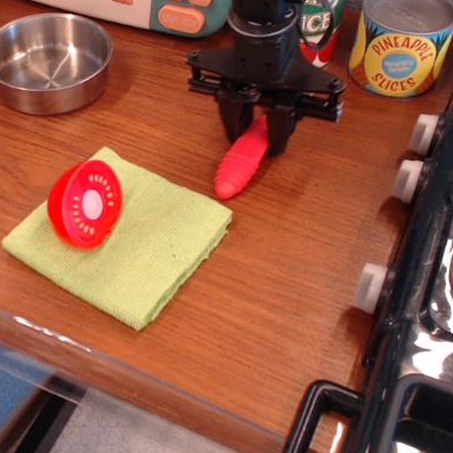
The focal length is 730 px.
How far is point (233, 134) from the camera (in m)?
0.504
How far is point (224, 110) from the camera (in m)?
0.488
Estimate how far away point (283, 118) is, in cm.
46.7
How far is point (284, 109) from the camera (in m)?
0.462
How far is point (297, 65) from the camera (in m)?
0.462
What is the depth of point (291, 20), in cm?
42.0
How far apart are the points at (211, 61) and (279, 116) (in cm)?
5.7
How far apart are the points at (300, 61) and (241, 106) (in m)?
0.049
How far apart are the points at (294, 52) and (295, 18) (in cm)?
4.7
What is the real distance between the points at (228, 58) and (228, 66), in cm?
0.8
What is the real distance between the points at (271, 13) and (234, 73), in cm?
6.0
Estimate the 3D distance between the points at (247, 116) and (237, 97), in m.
0.037
